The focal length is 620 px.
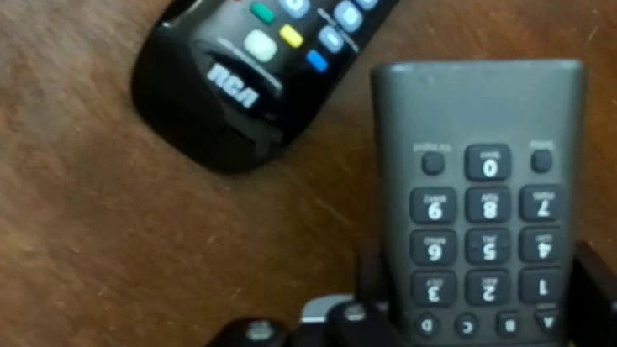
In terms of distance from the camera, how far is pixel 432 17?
0.21 meters

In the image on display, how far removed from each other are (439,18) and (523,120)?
84mm

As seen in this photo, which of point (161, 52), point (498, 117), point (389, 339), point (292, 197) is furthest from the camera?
point (292, 197)

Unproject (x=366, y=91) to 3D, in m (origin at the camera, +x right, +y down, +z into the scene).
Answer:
(0.019, -0.027, 0.202)

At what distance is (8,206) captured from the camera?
17.3cm

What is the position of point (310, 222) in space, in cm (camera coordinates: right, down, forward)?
(0.1, 1.6, 19.6)

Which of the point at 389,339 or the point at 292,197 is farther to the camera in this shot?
the point at 292,197

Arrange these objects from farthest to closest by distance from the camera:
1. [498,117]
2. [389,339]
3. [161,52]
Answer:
[161,52], [498,117], [389,339]

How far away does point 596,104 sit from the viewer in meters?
0.23

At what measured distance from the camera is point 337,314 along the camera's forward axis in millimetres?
123

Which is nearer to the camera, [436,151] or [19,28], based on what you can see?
[436,151]

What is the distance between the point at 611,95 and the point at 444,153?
0.13 meters

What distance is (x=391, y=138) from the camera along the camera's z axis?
14.4cm

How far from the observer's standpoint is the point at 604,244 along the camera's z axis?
9.14 inches

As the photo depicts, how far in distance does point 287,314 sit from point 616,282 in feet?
0.32

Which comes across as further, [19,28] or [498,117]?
[19,28]

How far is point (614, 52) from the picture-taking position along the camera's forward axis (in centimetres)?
23.4

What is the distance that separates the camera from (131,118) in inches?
7.16

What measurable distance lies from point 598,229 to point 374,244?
0.10m

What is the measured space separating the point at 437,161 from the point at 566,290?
0.147ft

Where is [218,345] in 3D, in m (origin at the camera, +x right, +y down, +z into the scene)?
(-0.016, 0.032, 0.113)

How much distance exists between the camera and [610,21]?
0.23m

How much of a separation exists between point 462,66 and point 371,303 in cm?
5.7
